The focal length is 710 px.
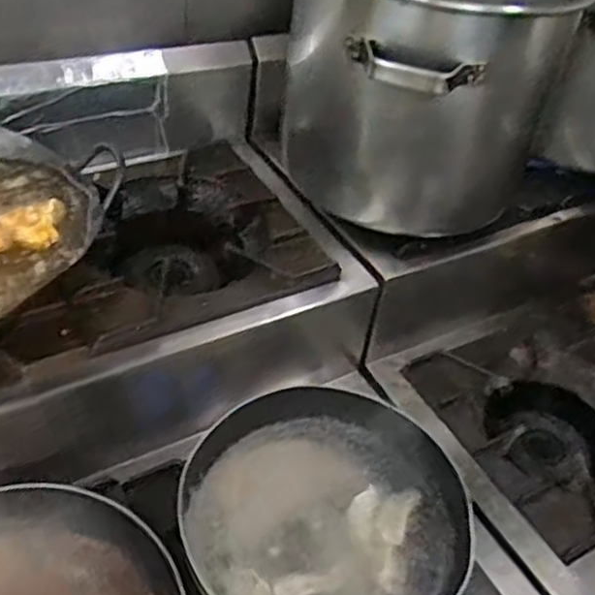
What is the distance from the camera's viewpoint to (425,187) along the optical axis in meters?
0.933

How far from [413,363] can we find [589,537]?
285mm

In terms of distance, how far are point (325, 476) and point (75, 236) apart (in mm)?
366

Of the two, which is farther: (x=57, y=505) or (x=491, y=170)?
(x=491, y=170)

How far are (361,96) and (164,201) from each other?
28.7cm

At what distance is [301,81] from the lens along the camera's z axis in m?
0.839

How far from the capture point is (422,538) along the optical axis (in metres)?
0.726

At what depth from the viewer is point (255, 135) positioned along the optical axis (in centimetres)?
101.4

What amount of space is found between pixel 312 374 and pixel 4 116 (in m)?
0.497

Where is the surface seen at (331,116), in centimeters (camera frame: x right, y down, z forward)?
(4.1, -21.7, 84.0)

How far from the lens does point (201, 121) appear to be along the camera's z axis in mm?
1044

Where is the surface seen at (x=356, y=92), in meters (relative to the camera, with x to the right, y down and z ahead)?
(0.067, -0.235, 0.801)

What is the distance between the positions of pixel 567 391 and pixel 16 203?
75.0 cm

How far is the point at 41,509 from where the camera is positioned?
651 millimetres

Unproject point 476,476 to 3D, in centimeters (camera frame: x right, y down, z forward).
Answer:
(20.7, 20.6, 84.2)

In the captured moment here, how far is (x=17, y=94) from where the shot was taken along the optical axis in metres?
0.821

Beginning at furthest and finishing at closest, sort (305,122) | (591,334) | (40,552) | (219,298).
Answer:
1. (591,334)
2. (305,122)
3. (219,298)
4. (40,552)

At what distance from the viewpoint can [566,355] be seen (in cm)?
101.1

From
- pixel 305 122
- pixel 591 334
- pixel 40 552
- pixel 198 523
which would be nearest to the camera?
pixel 40 552

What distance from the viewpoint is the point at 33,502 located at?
0.651 m

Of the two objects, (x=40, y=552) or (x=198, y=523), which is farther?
(x=198, y=523)

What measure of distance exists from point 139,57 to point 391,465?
57.4 centimetres
